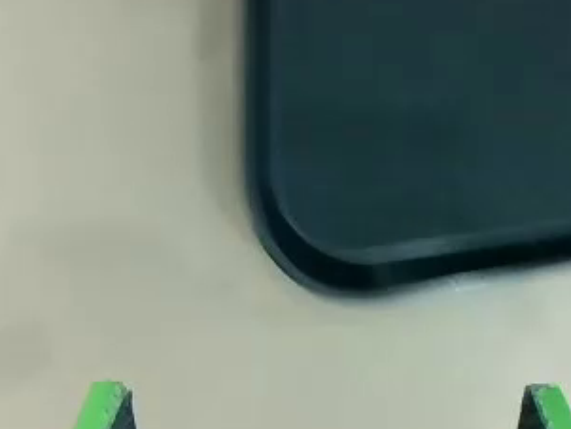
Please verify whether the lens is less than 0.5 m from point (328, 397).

yes

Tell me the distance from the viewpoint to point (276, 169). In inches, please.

roughly 10.3 in

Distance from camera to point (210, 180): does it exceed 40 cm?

no

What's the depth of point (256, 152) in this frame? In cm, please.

roughly 24.8 cm

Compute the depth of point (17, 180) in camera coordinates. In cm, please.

roughly 23.6 cm

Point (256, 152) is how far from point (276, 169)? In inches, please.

roughly 0.7 in

